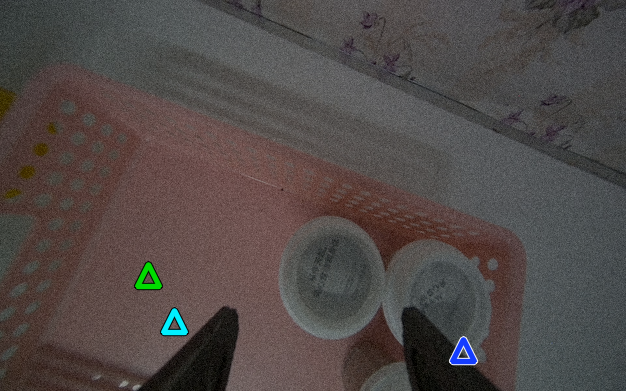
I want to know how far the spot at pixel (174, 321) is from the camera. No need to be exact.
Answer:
191 mm.
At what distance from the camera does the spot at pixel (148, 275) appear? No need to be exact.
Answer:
194 mm.
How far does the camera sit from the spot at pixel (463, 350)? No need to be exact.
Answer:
139 mm.
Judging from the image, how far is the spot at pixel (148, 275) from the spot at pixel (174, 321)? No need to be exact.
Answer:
45 mm.
